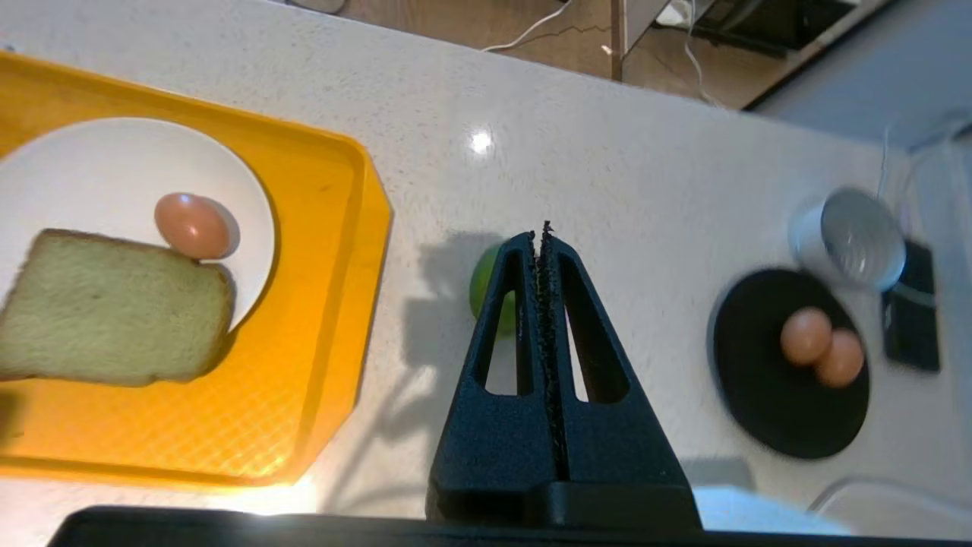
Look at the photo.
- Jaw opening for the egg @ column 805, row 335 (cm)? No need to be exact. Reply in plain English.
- roughly 6 cm
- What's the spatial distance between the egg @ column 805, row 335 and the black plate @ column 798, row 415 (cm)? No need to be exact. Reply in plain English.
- I get 8 cm.
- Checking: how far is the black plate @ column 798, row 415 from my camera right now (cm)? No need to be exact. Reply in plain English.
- 50 cm.
